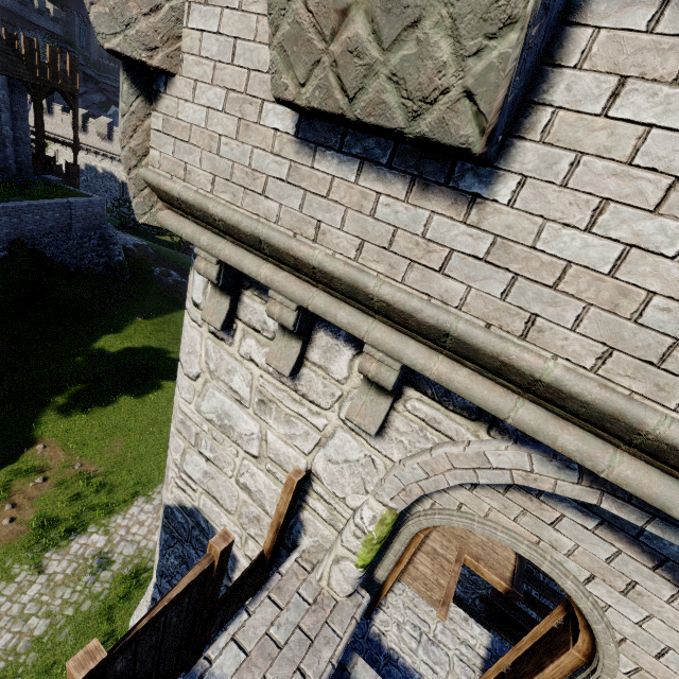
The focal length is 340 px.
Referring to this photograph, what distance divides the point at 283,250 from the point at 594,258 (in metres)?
1.92

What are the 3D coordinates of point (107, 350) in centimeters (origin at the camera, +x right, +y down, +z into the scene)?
(-1471, 71, 2155)

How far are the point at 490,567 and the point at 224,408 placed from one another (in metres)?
5.75

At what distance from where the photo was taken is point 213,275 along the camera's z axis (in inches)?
129

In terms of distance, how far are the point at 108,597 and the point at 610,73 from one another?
17.0 meters

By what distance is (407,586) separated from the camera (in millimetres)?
5547

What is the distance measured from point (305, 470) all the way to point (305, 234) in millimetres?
2560

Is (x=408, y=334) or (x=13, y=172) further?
(x=13, y=172)

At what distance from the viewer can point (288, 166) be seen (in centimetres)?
242

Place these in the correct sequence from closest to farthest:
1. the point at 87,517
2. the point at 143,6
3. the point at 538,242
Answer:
the point at 538,242, the point at 143,6, the point at 87,517

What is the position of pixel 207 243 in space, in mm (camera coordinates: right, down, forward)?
(-1219, -886, 3133)

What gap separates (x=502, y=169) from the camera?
69.1 inches

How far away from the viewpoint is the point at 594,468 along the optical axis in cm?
191

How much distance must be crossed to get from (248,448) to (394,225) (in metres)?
3.27

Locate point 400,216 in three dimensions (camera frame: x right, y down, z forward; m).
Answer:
(0.37, -0.75, 2.08)

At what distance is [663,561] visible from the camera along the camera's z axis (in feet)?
9.20

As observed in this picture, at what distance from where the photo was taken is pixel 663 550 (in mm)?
2787

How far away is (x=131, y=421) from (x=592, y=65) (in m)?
21.7

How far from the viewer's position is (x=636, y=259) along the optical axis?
156cm

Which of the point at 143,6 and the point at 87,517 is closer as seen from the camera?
the point at 143,6

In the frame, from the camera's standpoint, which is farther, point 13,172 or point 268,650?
point 13,172

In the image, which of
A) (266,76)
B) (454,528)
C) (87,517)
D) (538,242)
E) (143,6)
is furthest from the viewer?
(87,517)

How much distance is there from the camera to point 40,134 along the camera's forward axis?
85.6 feet
